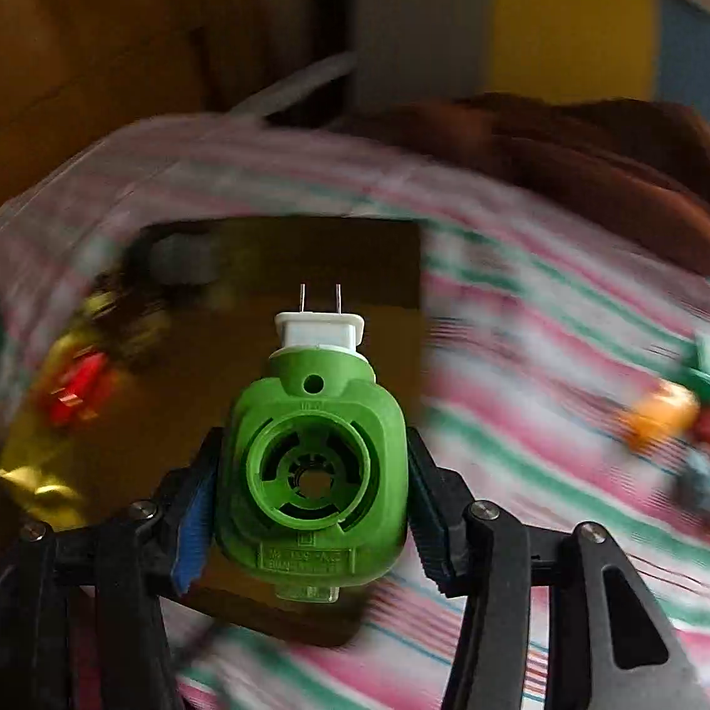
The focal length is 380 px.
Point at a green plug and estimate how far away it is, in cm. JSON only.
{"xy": [311, 485], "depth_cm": 9.3}
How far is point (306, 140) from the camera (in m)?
0.496
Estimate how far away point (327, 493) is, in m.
0.089
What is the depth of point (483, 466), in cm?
20.8
